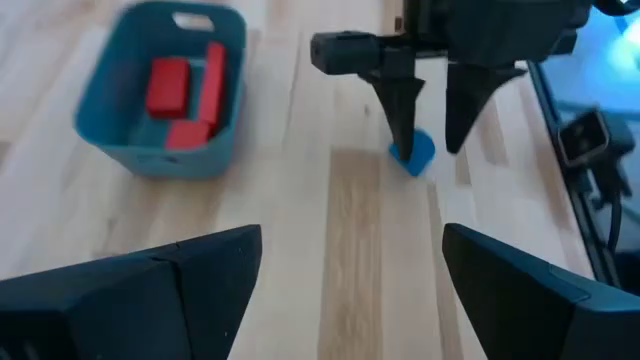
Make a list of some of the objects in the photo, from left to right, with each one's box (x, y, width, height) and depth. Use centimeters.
teal plastic bin: [75, 2, 172, 177]; 25.8 cm
red block: [146, 58, 44, 61]; 29.1 cm
red block: [166, 120, 45, 30]; 25.7 cm
red block: [198, 43, 28, 89]; 27.3 cm

